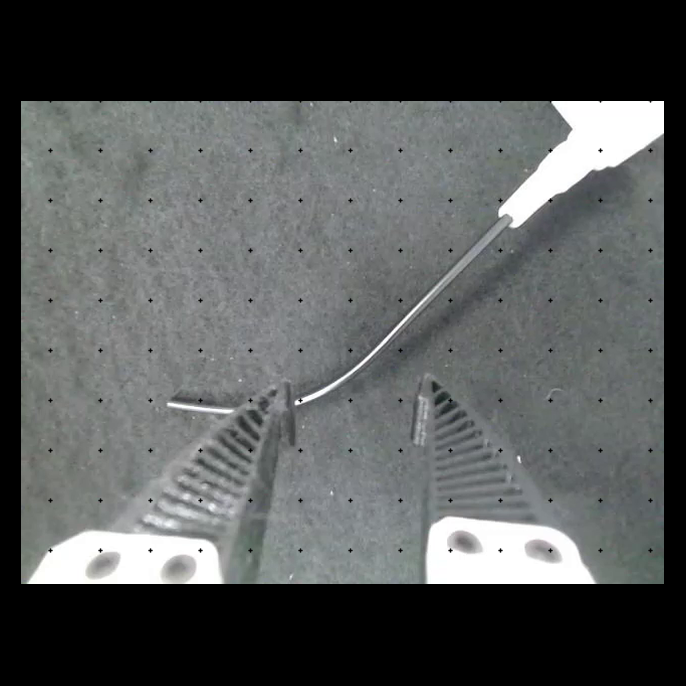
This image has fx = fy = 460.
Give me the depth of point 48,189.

162 millimeters.

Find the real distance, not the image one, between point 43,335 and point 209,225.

72 millimeters.

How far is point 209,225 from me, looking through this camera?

156 millimeters.

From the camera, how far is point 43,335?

163 millimeters.

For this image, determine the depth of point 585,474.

144 millimeters.

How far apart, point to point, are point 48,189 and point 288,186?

87 millimeters.

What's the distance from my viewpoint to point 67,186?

161 millimeters.

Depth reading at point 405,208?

148 millimeters.

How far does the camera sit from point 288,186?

153 millimeters.

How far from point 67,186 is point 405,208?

118 millimeters.

